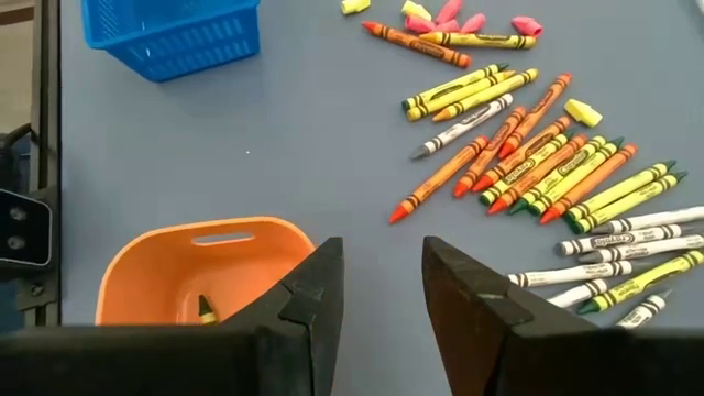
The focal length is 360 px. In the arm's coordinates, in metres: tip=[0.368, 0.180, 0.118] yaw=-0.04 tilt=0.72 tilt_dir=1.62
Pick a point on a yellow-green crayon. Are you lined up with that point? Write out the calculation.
Yellow-green crayon: at (680, 264)
Going straight down, the gripper lands at: (383, 295)
Offset right in the image ≈ 0.186 m
Offset up in the image ≈ 0.018 m
Image right, in the arm's axes = (cos(yaw), sin(yaw)) = (cos(-0.04), sin(-0.04)) = (0.999, -0.040)
Image up, in the arm's axes = (-sin(yaw), cos(yaw)) = (0.040, 0.999)
Move = offset right · image right + offset up · image up = 0.186 · (0.999, -0.040) + 0.018 · (0.040, 0.999) = (0.187, 0.011) m
Goal = tip + move = (0.368, 0.180) + (0.187, 0.011) = (0.555, 0.191) m
Distance to move = √(0.187² + 0.011²) = 0.187 m
Lined up (within 0.02 m)? 0.187 ≥ 0.02, so no
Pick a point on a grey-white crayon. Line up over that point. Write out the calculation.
Grey-white crayon: at (653, 303)
Going straight down, the gripper lands at: (383, 295)
Offset right in the image ≈ 0.164 m
Offset up in the image ≈ -0.004 m
Image right, in the arm's axes = (cos(yaw), sin(yaw)) = (cos(-0.04), sin(-0.04)) = (0.999, -0.040)
Image up, in the arm's axes = (-sin(yaw), cos(yaw)) = (0.040, 0.999)
Move = offset right · image right + offset up · image up = 0.164 · (0.999, -0.040) + (-0.004) · (0.040, 0.999) = (0.164, -0.011) m
Goal = tip + move = (0.368, 0.180) + (0.164, -0.011) = (0.532, 0.169) m
Distance to move = √(0.164² + (-0.011)²) = 0.164 m
Lined up before moving (within 0.02 m)? 0.164 ≥ 0.02, so no
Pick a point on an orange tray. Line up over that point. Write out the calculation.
Orange tray: at (174, 265)
Going straight down, the gripper lands at: (383, 295)
Offset right in the image ≈ -0.120 m
Offset up in the image ≈ 0.013 m
Image right, in the arm's axes = (cos(yaw), sin(yaw)) = (cos(-0.04), sin(-0.04)) = (0.999, -0.040)
Image up, in the arm's axes = (-sin(yaw), cos(yaw)) = (0.040, 0.999)
Move = offset right · image right + offset up · image up = -0.120 · (0.999, -0.040) + 0.013 · (0.040, 0.999) = (-0.119, 0.018) m
Goal = tip + move = (0.368, 0.180) + (-0.119, 0.018) = (0.249, 0.198) m
Distance to move = √((-0.119)² + 0.018²) = 0.120 m
Lined up before moving (within 0.02 m)? 0.120 ≥ 0.02, so no
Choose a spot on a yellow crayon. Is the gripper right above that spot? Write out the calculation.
Yellow crayon: at (526, 77)
Going straight down, the gripper lands at: (383, 295)
Offset right in the image ≈ 0.112 m
Offset up in the image ≈ 0.160 m
Image right, in the arm's axes = (cos(yaw), sin(yaw)) = (cos(-0.04), sin(-0.04)) = (0.999, -0.040)
Image up, in the arm's axes = (-sin(yaw), cos(yaw)) = (0.040, 0.999)
Move = offset right · image right + offset up · image up = 0.112 · (0.999, -0.040) + 0.160 · (0.040, 0.999) = (0.118, 0.155) m
Goal = tip + move = (0.368, 0.180) + (0.118, 0.155) = (0.486, 0.335) m
Distance to move = √(0.118² + 0.155²) = 0.195 m
Lined up (within 0.02 m)? 0.195 ≥ 0.02, so no
